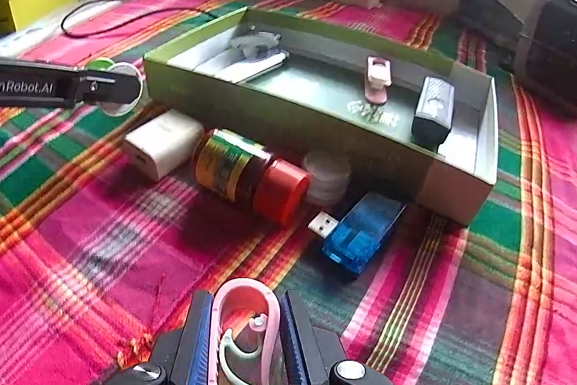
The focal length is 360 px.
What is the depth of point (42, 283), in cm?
16.1
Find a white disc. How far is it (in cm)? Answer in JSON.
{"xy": [328, 172], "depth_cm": 18.4}
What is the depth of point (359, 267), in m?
0.16
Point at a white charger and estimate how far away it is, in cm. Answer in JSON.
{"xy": [163, 142], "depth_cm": 20.1}
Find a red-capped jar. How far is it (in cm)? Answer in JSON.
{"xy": [251, 175], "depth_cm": 17.2}
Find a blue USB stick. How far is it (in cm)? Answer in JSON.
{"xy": [360, 231], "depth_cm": 16.4}
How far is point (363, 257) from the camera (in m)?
0.16
